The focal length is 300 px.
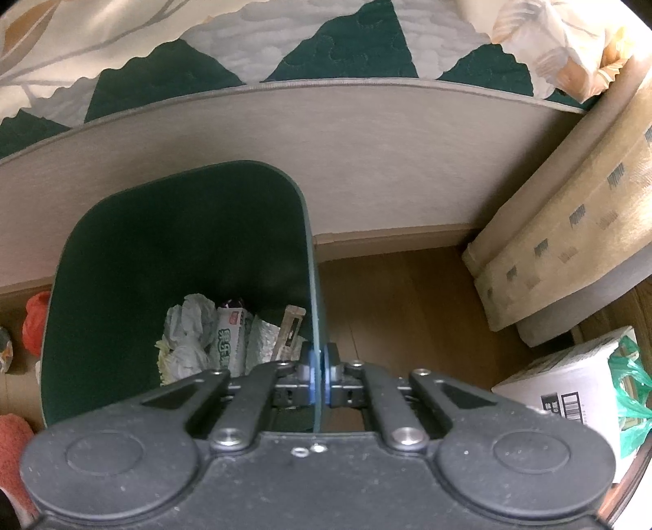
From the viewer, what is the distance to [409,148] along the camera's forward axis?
332 mm

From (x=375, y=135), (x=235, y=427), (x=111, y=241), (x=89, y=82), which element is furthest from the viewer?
(x=375, y=135)

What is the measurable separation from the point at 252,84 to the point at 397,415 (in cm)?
25.2

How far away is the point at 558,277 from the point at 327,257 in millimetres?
391

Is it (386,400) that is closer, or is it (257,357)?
(386,400)

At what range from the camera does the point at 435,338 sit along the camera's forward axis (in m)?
0.480

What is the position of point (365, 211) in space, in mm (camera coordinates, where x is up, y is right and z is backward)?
(88, 82, -445)

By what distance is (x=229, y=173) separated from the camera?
197mm

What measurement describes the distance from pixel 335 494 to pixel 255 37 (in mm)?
250

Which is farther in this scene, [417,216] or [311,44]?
[417,216]

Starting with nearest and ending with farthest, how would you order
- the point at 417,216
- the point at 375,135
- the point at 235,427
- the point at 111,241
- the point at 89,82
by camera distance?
the point at 235,427
the point at 89,82
the point at 111,241
the point at 375,135
the point at 417,216

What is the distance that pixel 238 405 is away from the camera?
68mm

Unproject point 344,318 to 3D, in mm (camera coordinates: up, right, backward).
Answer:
(-76, 53, -471)

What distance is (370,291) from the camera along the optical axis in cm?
49.8

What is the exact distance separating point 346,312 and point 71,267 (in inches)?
15.39

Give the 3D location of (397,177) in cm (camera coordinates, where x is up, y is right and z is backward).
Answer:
(12.5, 11.7, -38.3)

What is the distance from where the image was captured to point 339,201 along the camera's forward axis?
0.407 meters

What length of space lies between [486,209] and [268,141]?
1.475ft

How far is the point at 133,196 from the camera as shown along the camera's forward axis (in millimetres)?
204

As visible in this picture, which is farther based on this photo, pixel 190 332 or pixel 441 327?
pixel 441 327

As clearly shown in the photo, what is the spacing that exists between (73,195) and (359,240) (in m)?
0.426

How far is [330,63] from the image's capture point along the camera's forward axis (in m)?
0.202

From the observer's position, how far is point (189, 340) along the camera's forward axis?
0.324 meters
